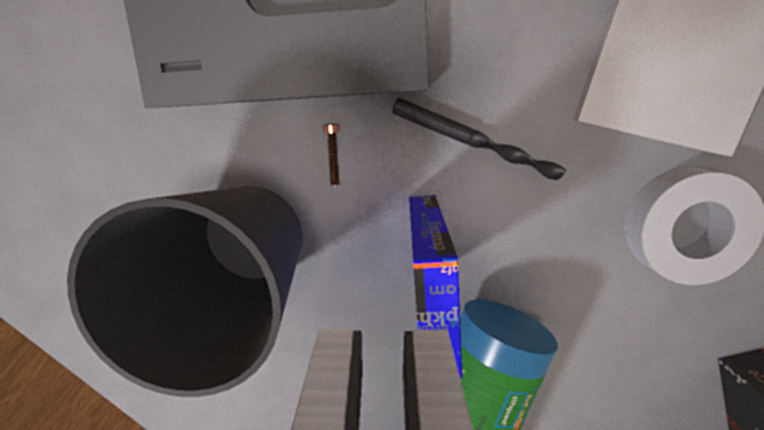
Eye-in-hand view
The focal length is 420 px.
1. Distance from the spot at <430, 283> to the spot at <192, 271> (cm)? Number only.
15.2
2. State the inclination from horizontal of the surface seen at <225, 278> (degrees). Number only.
82
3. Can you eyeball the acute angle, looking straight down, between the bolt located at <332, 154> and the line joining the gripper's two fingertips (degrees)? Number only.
87
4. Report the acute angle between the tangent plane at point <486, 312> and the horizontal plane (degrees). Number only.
90
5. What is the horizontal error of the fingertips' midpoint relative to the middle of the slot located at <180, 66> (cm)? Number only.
13.8
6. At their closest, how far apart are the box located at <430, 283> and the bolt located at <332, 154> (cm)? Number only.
4.0
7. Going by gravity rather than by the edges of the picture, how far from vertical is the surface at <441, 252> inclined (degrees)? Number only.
0
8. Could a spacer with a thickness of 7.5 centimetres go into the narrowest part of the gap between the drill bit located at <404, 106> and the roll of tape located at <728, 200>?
No.
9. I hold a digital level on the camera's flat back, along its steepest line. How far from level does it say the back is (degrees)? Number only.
15
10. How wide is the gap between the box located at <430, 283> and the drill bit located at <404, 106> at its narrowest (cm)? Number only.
3.3
